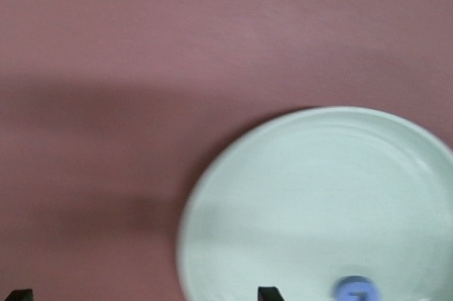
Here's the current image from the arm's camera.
**Does dragging the mint plate at (327, 172) leftward take it away from the middle of the image?
A: no
B: yes**
A

**For someone standing behind the camera and looking the same way, is the mint plate at (327, 172) to their right or left?
A: left
B: right**
B

